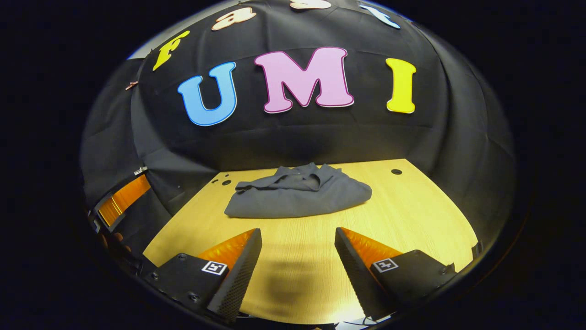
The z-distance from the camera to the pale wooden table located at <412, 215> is 31 cm.
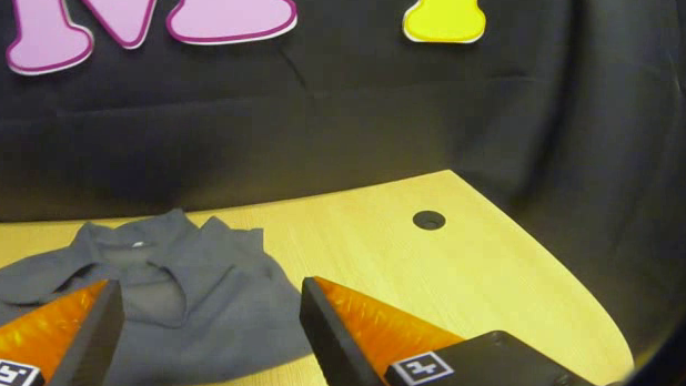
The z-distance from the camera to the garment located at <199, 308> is 37 cm.
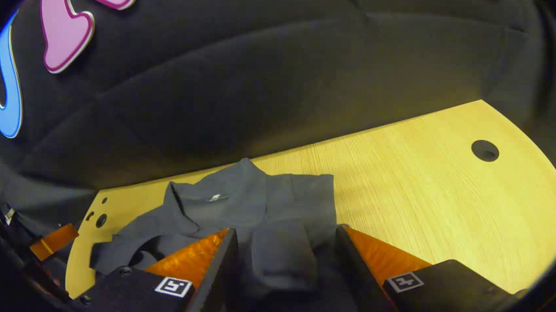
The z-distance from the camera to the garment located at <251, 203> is 29 cm.
